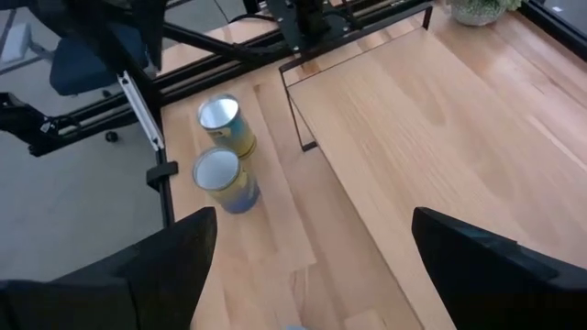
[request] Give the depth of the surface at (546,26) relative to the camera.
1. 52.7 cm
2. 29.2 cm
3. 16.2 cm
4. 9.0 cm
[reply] 1
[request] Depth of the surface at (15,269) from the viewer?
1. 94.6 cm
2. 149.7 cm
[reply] 2
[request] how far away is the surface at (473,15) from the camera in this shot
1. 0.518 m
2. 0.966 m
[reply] 1
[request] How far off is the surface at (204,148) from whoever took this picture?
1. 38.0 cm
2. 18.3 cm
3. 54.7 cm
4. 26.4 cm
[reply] 3
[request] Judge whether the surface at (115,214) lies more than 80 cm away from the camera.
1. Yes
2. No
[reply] 1
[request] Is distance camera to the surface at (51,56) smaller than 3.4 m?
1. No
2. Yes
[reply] 2
